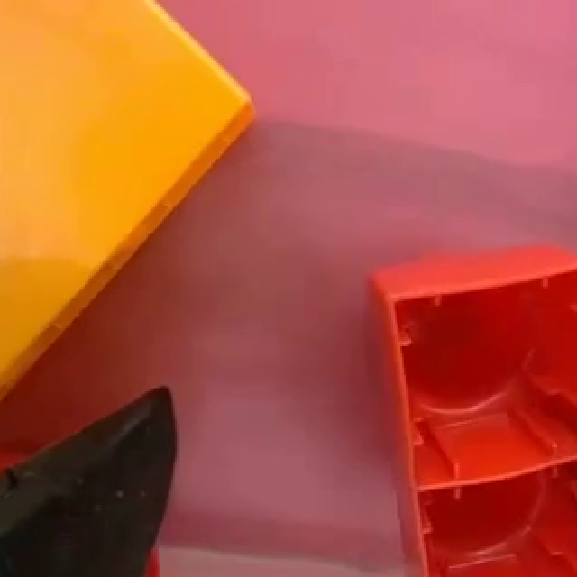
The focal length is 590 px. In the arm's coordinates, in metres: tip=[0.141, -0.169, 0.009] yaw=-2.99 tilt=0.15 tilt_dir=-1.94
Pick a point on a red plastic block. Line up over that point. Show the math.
Red plastic block: pixel (487, 314)
Where the gripper would land: (387, 421)
Offset right in the image ≈ 0.018 m
Offset up in the image ≈ 0.019 m
Image right, in the arm's axes = (cos(yaw), sin(yaw)) = (cos(-2.99), sin(-2.99)) = (-0.989, -0.151)
Image up, in the arm's axes = (-sin(yaw), cos(yaw)) = (0.151, -0.989)
Move = offset right × image right + offset up × image up = 0.018 × (-0.989, -0.151) + 0.019 × (0.151, -0.989) = (-0.015, -0.022) m
New position = tip + move = (0.141, -0.169) + (-0.015, -0.022) = (0.126, -0.191) m
Distance to move = √((-0.015)² + (-0.022)²) = 0.027 m
Lined up to begin with (within 0.02 m)? 0.027 ≥ 0.02, so no
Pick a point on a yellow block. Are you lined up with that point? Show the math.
Yellow block: pixel (35, 119)
Where the gripper would land: (387, 421)
Offset right in the image ≈ -0.051 m
Offset up in the image ≈ 0.051 m
Image right, in the arm's axes = (cos(yaw), sin(yaw)) = (cos(-2.99), sin(-2.99)) = (-0.989, -0.151)
Image up, in the arm's axes = (-sin(yaw), cos(yaw)) = (0.151, -0.989)
Move = offset right × image right + offset up × image up = -0.051 × (-0.989, -0.151) + 0.051 × (0.151, -0.989) = (0.058, -0.043) m
New position = tip + move = (0.141, -0.169) + (0.058, -0.043) = (0.199, -0.212) m
Distance to move = √(0.058² + (-0.043)²) = 0.072 m
Lined up (within 0.02 m)? 0.072 ≥ 0.02, so no
